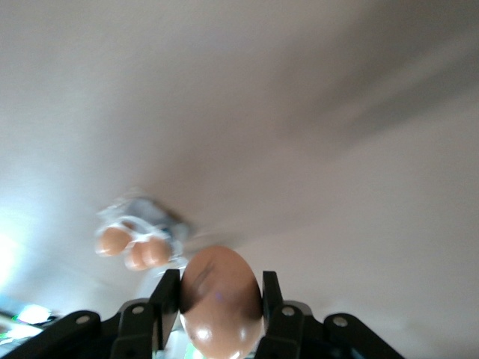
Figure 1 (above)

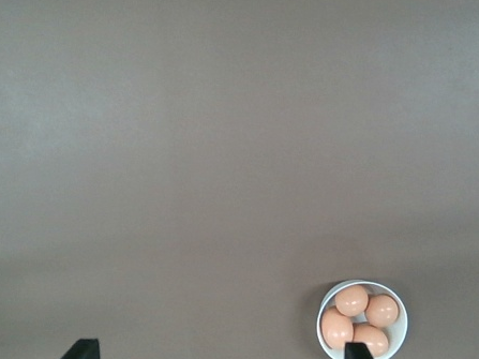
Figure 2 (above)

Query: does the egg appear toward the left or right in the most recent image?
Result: Right
